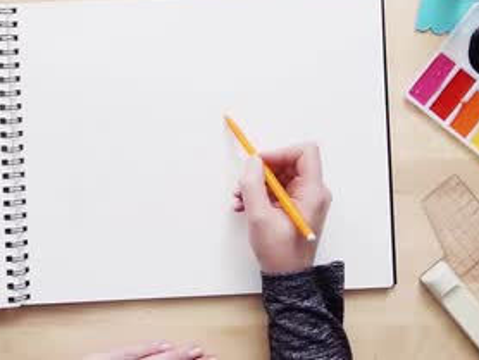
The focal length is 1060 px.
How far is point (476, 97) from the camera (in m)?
1.024
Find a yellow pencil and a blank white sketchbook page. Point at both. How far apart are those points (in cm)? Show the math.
Yellow pencil: pixel (274, 185), depth ≈ 97.2 cm
Blank white sketchbook page: pixel (178, 143), depth ≈ 101.2 cm
Gap in the image plane ≈ 9.5 cm
Depth gap = 101.2 − 97.2 = 4.0 cm
Total distance = √(gap in the image plane² + depth gap²) = √(9.5² + 4.0²) = 10.3 cm
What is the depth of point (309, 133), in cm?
101.4
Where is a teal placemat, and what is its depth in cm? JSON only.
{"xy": [454, 6], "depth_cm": 102.6}
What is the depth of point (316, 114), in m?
1.016
